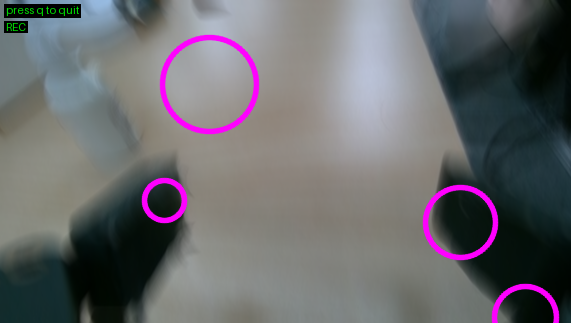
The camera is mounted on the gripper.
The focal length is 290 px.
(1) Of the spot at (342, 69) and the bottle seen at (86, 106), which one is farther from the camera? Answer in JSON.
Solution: {"value": "spot at (342, 69)"}
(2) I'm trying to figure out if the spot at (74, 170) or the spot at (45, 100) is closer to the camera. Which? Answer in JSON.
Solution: {"value": "spot at (74, 170)"}
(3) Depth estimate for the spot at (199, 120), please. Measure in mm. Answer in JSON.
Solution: {"value_mm": 204}
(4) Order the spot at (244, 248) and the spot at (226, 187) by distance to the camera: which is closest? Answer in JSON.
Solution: {"value": "spot at (244, 248)"}
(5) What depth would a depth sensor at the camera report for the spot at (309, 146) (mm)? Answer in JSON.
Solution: {"value_mm": 173}
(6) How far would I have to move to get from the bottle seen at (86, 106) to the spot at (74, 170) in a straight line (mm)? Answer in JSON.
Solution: {"value_mm": 55}
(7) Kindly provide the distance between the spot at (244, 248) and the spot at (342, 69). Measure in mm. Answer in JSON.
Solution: {"value_mm": 161}
